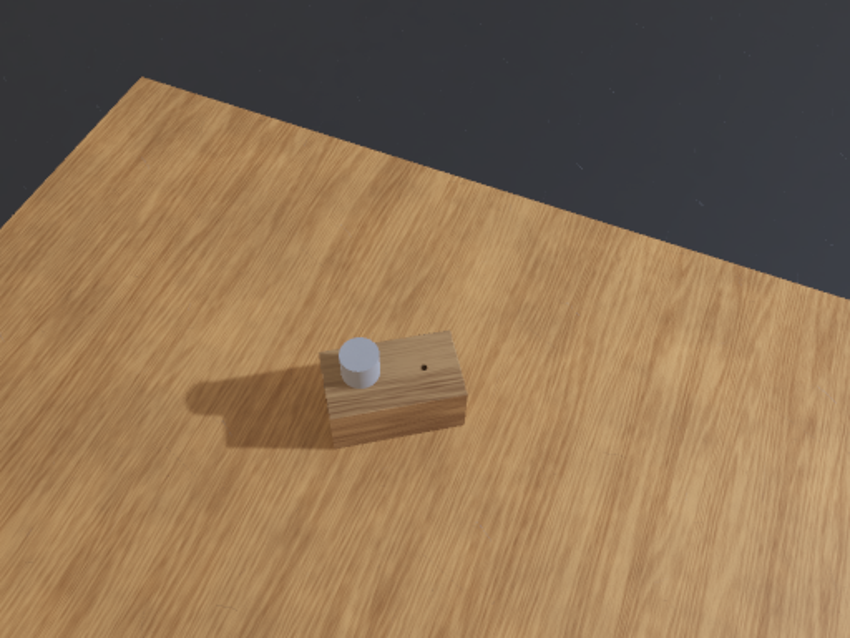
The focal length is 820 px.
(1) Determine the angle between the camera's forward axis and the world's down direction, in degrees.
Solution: 34
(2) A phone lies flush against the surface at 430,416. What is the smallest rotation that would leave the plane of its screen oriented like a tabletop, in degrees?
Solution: 90
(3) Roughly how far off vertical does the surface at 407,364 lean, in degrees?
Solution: 90
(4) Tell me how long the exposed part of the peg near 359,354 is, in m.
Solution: 0.02
